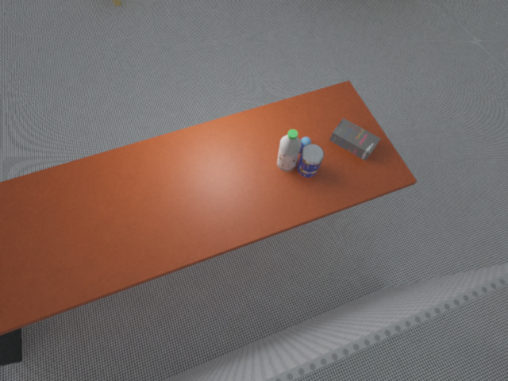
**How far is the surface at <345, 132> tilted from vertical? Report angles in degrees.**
90°

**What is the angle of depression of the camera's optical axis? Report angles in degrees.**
66°

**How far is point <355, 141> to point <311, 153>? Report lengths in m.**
0.20 m

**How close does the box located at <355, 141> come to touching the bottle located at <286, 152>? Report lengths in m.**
0.16 m

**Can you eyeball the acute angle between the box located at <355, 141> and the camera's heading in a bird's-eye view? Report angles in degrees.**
54°

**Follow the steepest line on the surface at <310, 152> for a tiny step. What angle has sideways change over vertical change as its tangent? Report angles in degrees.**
90°

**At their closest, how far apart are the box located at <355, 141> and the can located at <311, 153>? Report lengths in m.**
0.12 m

